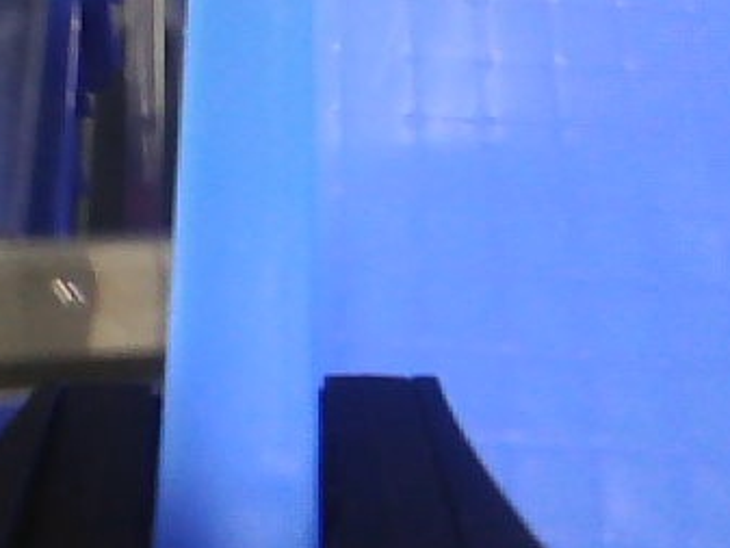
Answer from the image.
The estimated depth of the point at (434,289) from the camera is 29.3 centimetres.
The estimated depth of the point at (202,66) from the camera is 13.0 centimetres.
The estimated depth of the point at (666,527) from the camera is 27.1 centimetres.
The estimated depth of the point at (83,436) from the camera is 10.1 centimetres.
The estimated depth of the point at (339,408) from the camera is 10.9 centimetres.
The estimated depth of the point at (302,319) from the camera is 11.5 centimetres.
